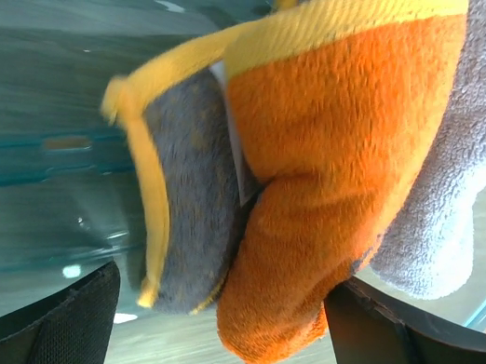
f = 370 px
How far does the grey towel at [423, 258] sit to either side of the jaws? Roughly is fine. Write numbers in words.
Right by eight centimetres

depth from camera for the grey towel
Roughly is fine. Write numbers in words.
Sixteen centimetres

